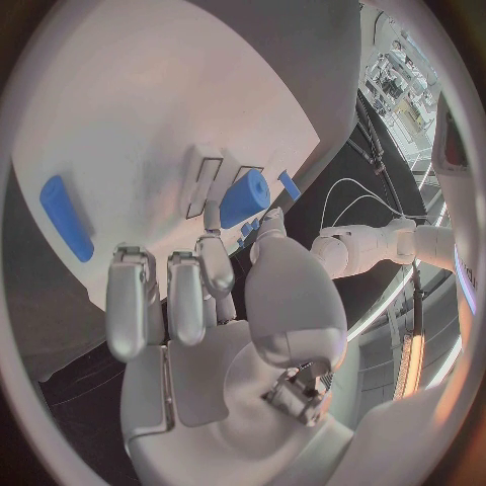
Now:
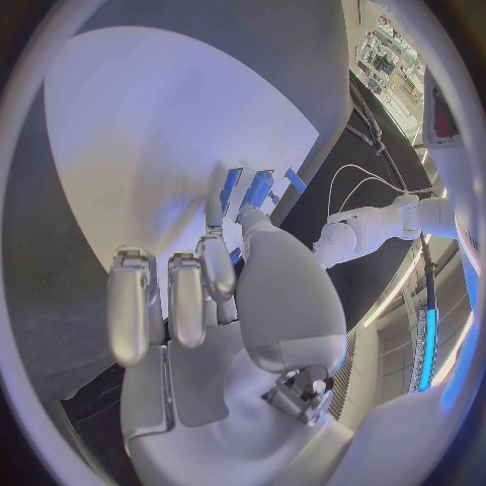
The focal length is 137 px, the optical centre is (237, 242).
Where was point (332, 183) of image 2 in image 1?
[328, 195]
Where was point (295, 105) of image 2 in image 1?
[295, 98]
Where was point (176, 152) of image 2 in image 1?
[134, 129]
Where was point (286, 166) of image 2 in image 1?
[279, 168]
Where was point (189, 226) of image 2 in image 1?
[158, 220]
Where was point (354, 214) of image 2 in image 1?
[349, 230]
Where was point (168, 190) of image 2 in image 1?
[127, 176]
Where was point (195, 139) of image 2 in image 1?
[160, 114]
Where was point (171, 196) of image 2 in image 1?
[131, 184]
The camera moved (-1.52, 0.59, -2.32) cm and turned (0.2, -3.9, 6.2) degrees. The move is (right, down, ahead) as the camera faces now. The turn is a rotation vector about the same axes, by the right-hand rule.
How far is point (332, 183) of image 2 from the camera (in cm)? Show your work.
Same point in image 1: (328, 195)
Lens distortion: too large to triangulate
Estimated depth ≈ 57.5 cm
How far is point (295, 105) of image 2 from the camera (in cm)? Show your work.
Same point in image 1: (295, 98)
Lens distortion: too large to triangulate
Estimated depth ≈ 12.7 cm
